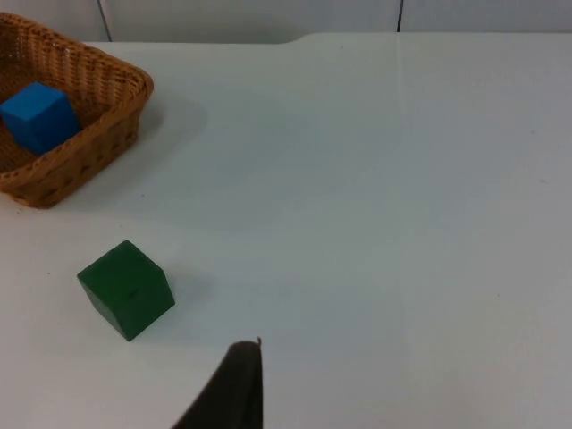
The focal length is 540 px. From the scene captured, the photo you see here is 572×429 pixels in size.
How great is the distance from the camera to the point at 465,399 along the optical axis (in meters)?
0.400

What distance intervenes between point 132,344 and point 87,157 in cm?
20.3

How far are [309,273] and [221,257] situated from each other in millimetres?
82

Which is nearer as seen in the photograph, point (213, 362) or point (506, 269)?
point (213, 362)

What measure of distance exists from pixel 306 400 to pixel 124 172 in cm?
31.0

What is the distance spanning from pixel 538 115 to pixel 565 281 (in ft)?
0.734

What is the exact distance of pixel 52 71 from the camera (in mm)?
651

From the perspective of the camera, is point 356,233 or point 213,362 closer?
point 213,362

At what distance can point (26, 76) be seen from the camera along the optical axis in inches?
26.44

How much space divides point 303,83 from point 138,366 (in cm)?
39.3

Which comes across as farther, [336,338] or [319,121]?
[319,121]

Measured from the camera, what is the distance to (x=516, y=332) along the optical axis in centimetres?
43.3

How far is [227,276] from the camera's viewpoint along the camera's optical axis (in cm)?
47.9

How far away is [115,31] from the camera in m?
0.759

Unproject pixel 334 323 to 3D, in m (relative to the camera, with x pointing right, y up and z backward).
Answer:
(0.041, -0.076, -0.444)

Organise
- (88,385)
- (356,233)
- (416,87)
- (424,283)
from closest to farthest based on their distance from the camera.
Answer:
(88,385) → (424,283) → (356,233) → (416,87)

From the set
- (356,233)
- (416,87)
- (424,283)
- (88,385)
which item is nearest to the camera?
(88,385)

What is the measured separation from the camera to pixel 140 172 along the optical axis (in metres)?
0.571

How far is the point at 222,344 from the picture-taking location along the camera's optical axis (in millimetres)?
436

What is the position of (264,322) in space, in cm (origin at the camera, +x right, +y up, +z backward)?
(-1.7, -7.6, -44.8)

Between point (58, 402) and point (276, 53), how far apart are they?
1.609 ft

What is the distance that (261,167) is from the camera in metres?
0.568

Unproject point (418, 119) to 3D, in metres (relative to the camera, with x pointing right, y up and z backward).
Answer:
(0.148, 0.123, -0.608)
